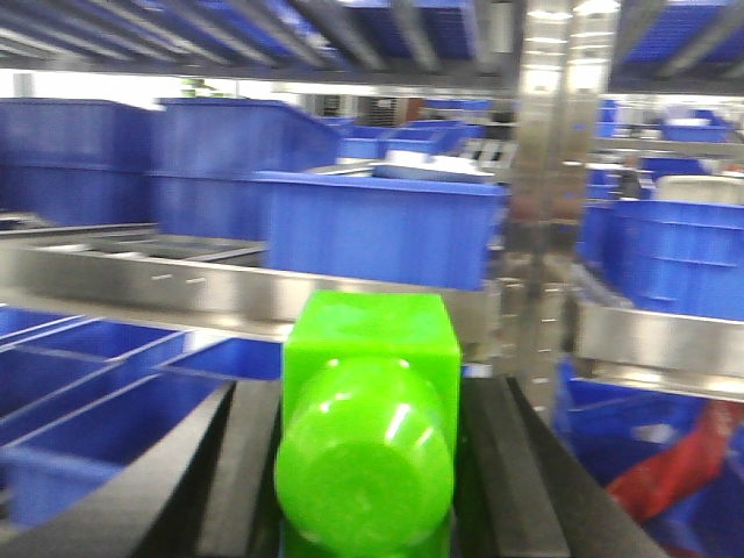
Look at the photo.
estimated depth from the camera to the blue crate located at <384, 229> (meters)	0.858
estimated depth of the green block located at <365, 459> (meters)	0.087
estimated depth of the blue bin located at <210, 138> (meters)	1.135
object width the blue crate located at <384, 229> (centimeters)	15.5
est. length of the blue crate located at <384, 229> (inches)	13.4
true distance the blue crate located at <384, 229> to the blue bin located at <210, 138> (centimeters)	47.0
